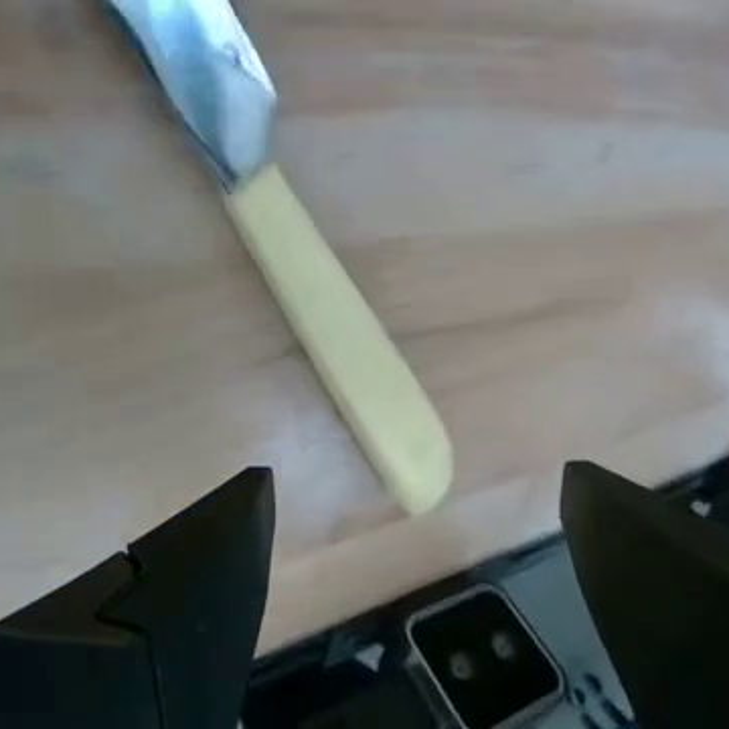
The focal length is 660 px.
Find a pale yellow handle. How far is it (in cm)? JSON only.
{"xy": [367, 375], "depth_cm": 13.6}
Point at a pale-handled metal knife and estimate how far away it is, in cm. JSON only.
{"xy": [191, 37], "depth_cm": 8.8}
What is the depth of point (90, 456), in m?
0.123
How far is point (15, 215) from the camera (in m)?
0.092
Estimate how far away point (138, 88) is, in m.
0.091
